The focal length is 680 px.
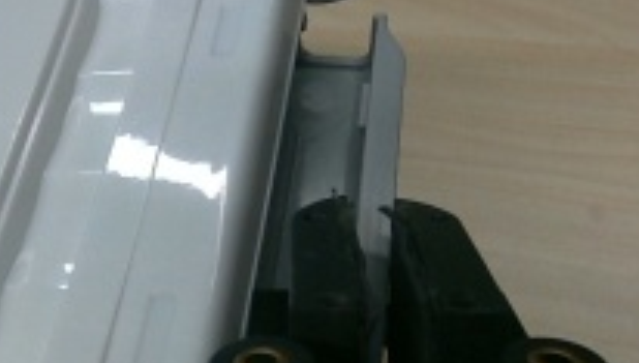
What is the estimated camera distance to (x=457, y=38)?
0.27 metres

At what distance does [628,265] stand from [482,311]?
15.5cm

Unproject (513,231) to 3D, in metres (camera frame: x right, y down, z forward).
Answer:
(0.064, 0.017, 0.223)

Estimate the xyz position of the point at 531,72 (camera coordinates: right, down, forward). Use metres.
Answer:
(0.079, -0.040, 0.254)

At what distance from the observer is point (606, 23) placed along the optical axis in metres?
0.26

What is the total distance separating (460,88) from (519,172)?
0.140ft

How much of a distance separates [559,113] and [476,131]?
30 mm

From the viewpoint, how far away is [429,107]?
255 millimetres

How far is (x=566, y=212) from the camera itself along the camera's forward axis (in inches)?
8.75

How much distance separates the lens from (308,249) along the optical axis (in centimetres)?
9.3

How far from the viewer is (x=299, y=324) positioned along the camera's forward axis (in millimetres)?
80

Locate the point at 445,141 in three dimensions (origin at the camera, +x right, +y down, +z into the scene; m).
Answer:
(0.045, -0.014, 0.246)

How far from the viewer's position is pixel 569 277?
0.21 m

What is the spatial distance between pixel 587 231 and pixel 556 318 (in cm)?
3.1

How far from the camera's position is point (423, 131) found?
9.86 inches

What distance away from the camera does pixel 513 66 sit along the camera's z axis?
0.843 ft
